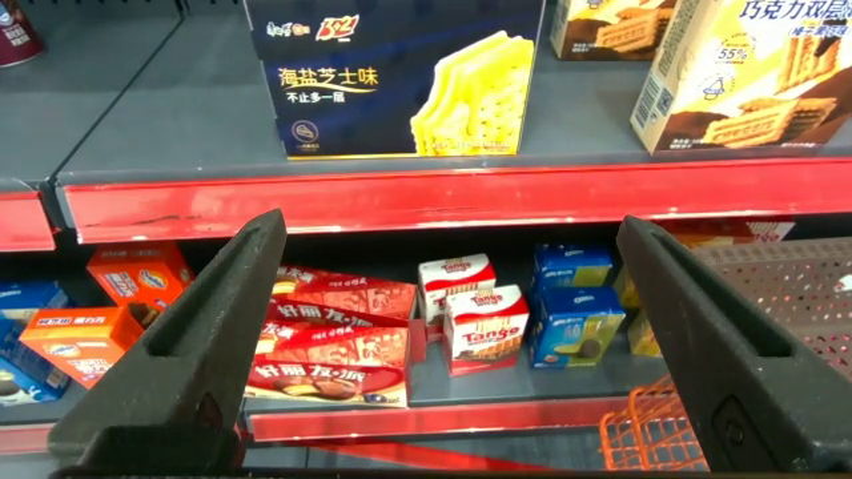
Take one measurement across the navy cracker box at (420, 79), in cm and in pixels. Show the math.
Real size ≈ 16.5 cm
Edge pixels: (266, 79), (529, 79)
Size in the image = 529 − 266 = 263 px
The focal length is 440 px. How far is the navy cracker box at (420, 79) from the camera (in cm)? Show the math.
Distance from the camera = focal length × real size / size in the image = 440 × 16.5 / 263 = 27.6 cm
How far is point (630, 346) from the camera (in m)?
0.598
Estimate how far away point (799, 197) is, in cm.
33.9
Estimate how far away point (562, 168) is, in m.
0.329
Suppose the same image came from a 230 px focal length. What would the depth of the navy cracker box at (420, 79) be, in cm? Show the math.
Distance from the camera = focal length × real size / size in the image = 230 × 16.5 / 263 = 14.4 cm
